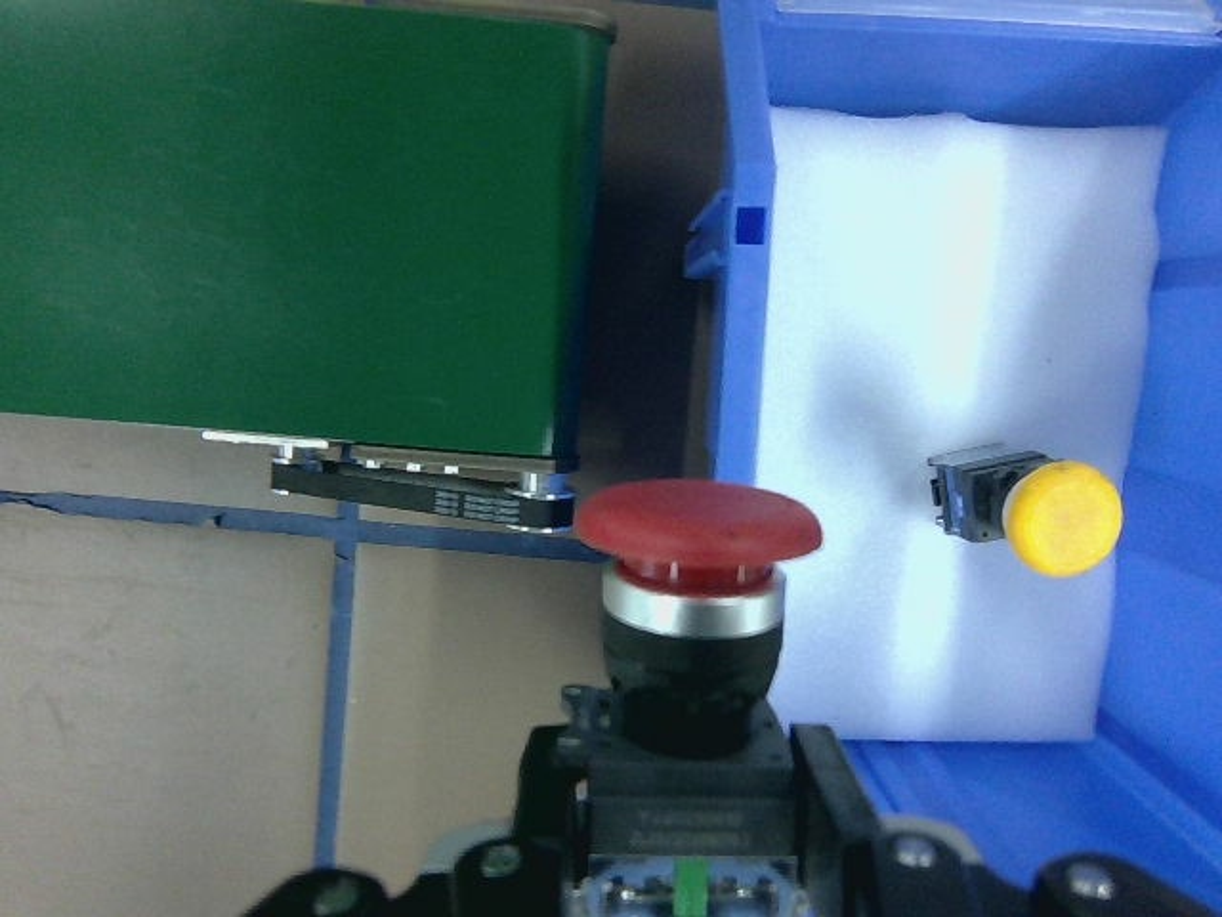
**Question:** Would you mind estimating how wide the yellow button near (1062, 514) is?
(1) 9.5cm (2) 3.8cm (3) 6.0cm (4) 2.4cm
**Answer:** (2) 3.8cm

**Question:** Give me the depth of the red-capped button near (684, 535).
(1) 7.8cm (2) 14.9cm (3) 28.5cm (4) 4.1cm
**Answer:** (2) 14.9cm

